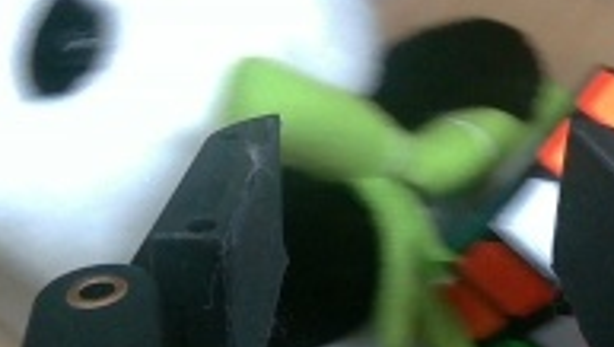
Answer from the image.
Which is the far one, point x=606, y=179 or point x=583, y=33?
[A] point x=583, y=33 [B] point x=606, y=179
[A] point x=583, y=33
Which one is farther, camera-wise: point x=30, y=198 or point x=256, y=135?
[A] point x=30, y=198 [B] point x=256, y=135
[A] point x=30, y=198
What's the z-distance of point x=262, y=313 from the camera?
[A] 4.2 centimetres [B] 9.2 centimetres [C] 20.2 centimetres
[B] 9.2 centimetres
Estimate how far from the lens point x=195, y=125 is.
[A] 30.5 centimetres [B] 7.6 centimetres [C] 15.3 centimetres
[C] 15.3 centimetres
